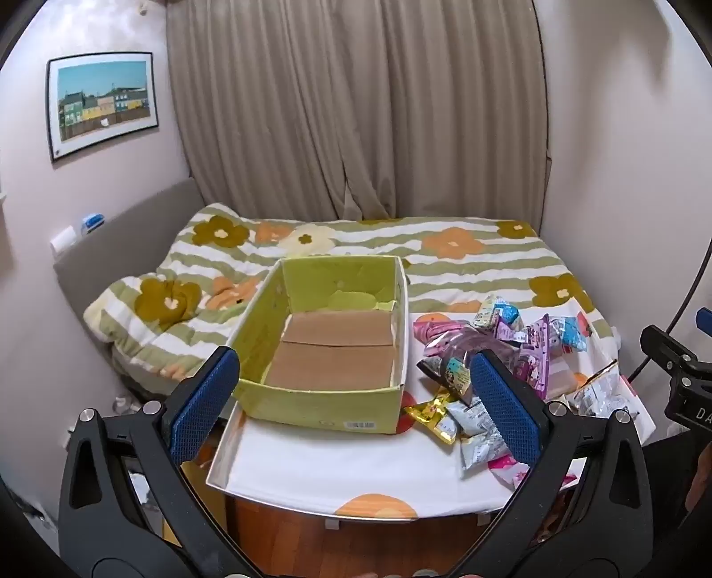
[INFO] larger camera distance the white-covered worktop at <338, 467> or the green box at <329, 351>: The green box
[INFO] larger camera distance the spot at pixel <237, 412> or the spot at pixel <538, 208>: The spot at pixel <538, 208>
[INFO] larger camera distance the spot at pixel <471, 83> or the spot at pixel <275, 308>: The spot at pixel <471, 83>
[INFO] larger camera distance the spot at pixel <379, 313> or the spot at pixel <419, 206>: The spot at pixel <419, 206>
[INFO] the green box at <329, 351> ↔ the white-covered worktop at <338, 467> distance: 8.8 inches
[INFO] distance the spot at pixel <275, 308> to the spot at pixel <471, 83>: 55.6 inches
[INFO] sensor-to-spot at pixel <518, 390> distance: 3.2 inches
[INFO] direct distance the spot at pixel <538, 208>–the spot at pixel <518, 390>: 63.0 inches
